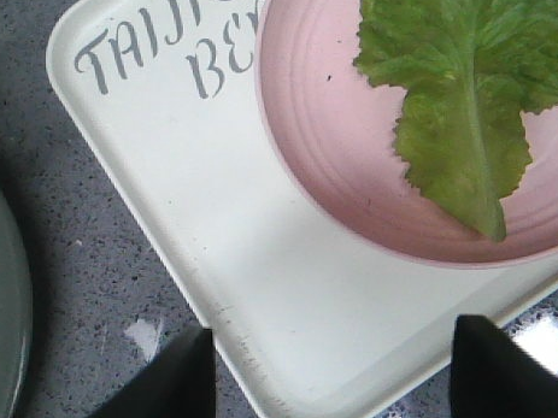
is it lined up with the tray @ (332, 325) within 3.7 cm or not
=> no
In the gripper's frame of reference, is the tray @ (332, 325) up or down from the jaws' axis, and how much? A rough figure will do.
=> down by 9 cm
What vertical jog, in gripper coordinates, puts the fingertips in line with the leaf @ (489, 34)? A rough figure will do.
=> up by 5 cm
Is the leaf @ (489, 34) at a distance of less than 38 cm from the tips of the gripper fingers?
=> yes
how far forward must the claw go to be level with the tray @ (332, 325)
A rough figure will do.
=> 15 cm
